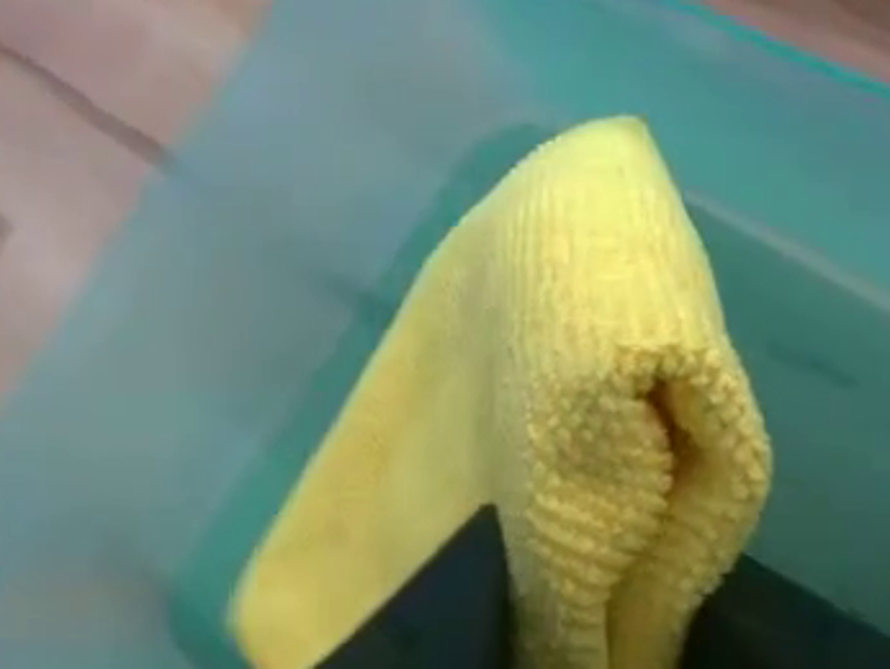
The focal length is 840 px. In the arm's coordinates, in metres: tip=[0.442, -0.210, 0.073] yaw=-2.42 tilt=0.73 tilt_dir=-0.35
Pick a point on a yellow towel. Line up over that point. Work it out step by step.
Yellow towel: pixel (520, 428)
Where the gripper would land: (595, 536)
Gap right in the image: about 0.004 m
Gap up in the image: about 0.007 m
Image right, in the arm's axes = (cos(yaw), sin(yaw)) = (cos(-2.42), sin(-2.42)) = (-0.751, -0.661)
Image up, in the arm's axes = (-sin(yaw), cos(yaw)) = (0.661, -0.751)
Move = gap right * image right + gap up * image up = 0.004 * (-0.751, -0.661) + 0.007 * (0.661, -0.751) = (0.002, -0.008) m
Target = tip + move = (0.442, -0.210) + (0.002, -0.008) = (0.444, -0.218) m
Length of the move = sqrt(0.002^2 + (-0.008)^2) = 0.008 m
Lined up before moving (within 0.02 m)? 0.008 < 0.02, so yes
